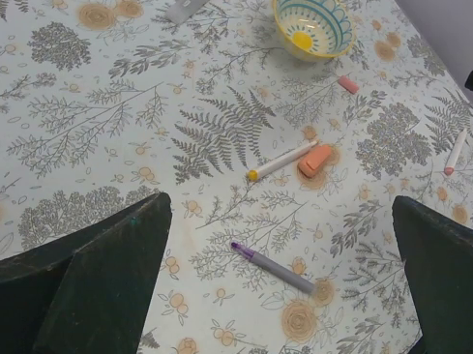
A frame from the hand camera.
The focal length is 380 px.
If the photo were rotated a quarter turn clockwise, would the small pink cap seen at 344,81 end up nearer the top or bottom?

Bottom

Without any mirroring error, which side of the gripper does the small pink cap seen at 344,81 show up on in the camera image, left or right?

Right

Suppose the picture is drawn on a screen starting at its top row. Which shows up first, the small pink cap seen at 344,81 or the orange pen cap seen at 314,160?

The small pink cap

